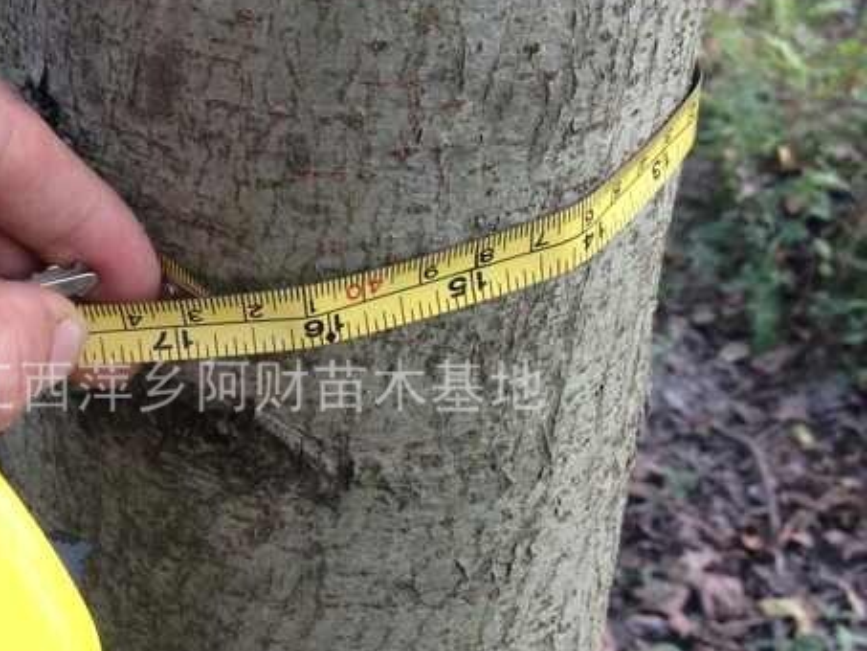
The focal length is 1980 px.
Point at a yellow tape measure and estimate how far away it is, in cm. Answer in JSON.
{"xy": [385, 284], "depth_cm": 34.2}
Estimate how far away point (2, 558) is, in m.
0.380
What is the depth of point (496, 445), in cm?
36.3
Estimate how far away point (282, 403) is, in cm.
35.7
